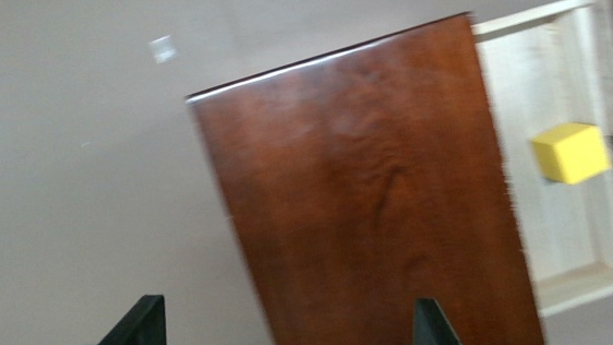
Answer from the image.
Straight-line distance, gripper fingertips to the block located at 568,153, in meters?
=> 0.392 m
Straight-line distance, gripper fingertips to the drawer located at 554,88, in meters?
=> 0.435 m
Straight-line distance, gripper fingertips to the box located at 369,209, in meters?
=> 0.226 m
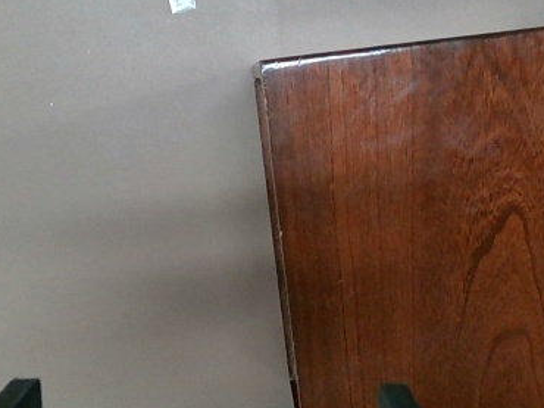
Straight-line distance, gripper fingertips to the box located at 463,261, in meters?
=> 0.270 m
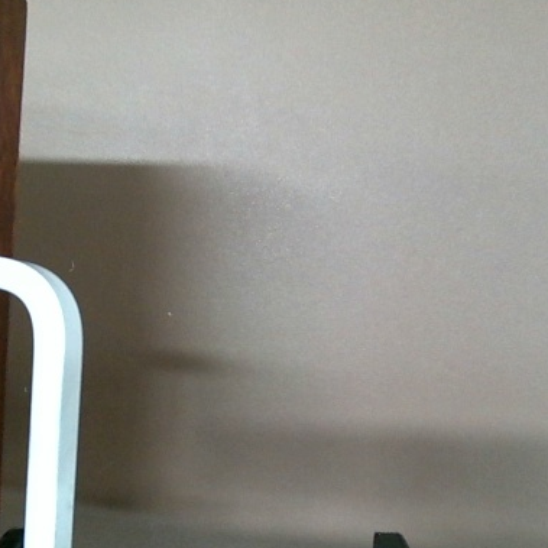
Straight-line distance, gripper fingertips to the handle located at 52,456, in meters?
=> 0.059 m
